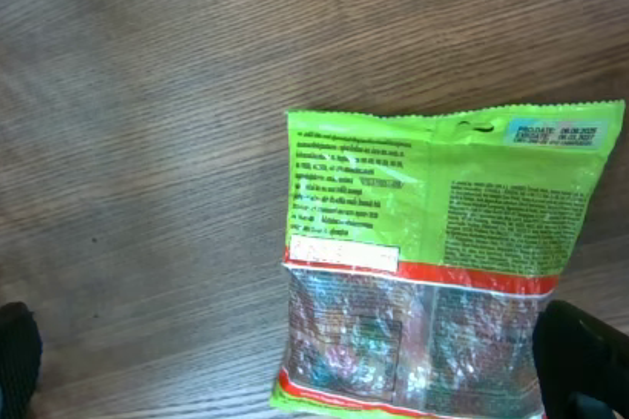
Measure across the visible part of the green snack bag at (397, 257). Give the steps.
Physical size ≈ 12.3 cm
Endpoints: (285, 251), (562, 267)
Apparent size = √((562 − 285)² + (267 − 251)²) = 277 px
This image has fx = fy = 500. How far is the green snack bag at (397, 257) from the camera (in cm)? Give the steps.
Depth = focal length × physical size ÷ apparent size = 500 × 12.3 ÷ 277 = 22.2 cm
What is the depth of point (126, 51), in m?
0.262
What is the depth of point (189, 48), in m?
0.257
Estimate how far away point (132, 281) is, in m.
0.278
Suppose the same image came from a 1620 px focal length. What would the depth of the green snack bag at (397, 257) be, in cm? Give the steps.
Depth = focal length × physical size ÷ apparent size = 1620 × 12.3 ÷ 277 = 71.9 cm
